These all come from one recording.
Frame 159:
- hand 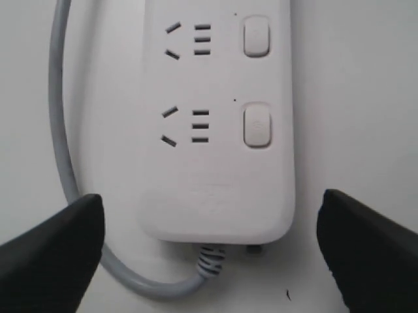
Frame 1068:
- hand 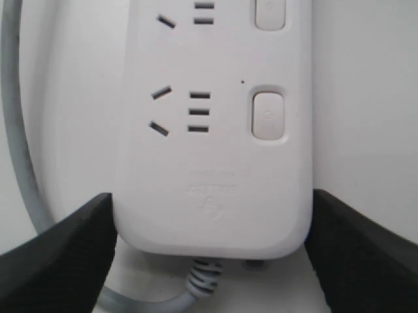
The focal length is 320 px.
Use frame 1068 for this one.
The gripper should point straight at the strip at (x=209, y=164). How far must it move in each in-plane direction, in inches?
0 in left and 1 in up.

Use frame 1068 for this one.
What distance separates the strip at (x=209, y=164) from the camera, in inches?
The depth is 4 in.

